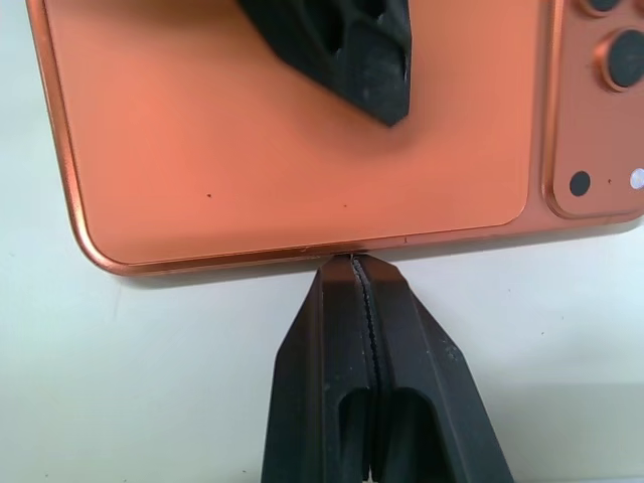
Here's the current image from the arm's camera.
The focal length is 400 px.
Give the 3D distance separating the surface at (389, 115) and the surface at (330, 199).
Straight line: 2.2 cm.
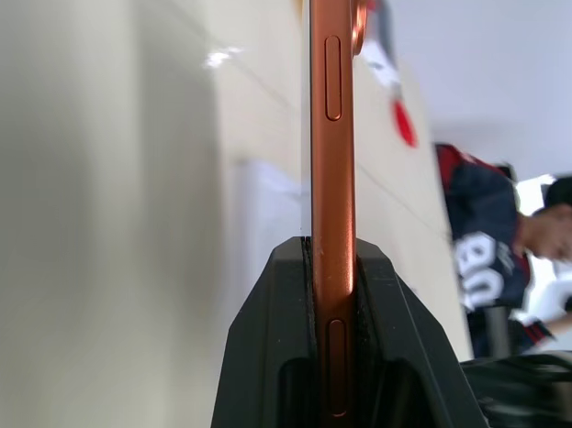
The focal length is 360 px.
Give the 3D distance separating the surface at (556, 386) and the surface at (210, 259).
Straight line: 18.5 cm.
